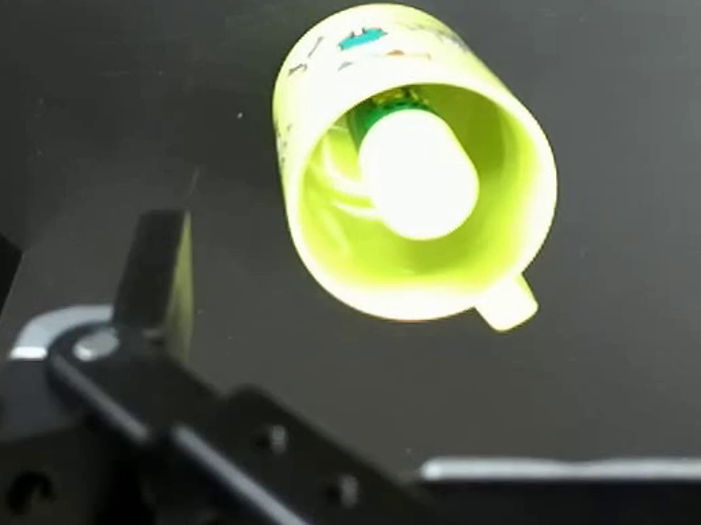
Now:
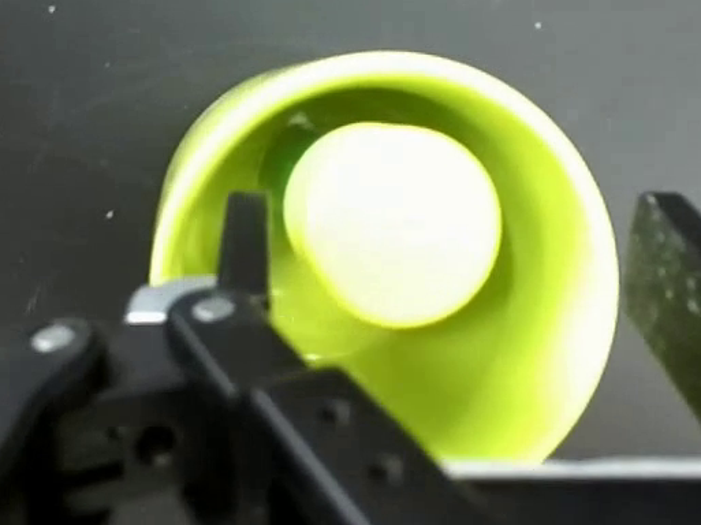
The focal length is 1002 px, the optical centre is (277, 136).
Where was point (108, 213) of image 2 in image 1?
[239, 115]
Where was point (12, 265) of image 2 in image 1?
[181, 154]
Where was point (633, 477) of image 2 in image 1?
on the gripper
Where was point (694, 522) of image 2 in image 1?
on the gripper
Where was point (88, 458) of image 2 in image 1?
on the gripper
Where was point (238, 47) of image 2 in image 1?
out of view
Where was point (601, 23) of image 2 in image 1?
out of view
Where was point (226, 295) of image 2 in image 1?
on the gripper
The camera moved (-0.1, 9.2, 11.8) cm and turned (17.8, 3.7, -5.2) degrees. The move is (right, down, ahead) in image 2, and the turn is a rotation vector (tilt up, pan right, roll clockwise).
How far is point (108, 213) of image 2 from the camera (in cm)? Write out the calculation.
Match in image 1: (239, 115)
Lens distortion: small
Corrected for the turn = (239, 115) rotated by (-17.8, -3.7, 5.2) degrees = (158, 428)
Shift in y = 428 - 213 = 215 px
Pixels from centre = 428 - 136 = 292 px
Depth = (focal length * move down - pixels from centre * move ahead) / shift = (1002 * 9.2 - 292 * 11.8) / 215 = (9218.4 - 3445.6) / 215 = 5772.8 / 215 = 26.9 cm
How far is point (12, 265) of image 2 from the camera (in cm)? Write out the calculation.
Match in image 1: (181, 154)
Lens distortion: small
Corrected for the turn = (181, 154) rotated by (-17.8, -3.7, 5.2) degrees = (91, 466)
Shift in y = 466 - 265 = 201 px
Pixels from centre = 466 - 136 = 330 px
Depth = (focal length * move down - pixels from centre * move ahead) / shift = (1002 * 9.2 - 330 * 11.8) / 201 = (9218.4 - 3894) / 201 = 5324.4 / 201 = 26.5 cm
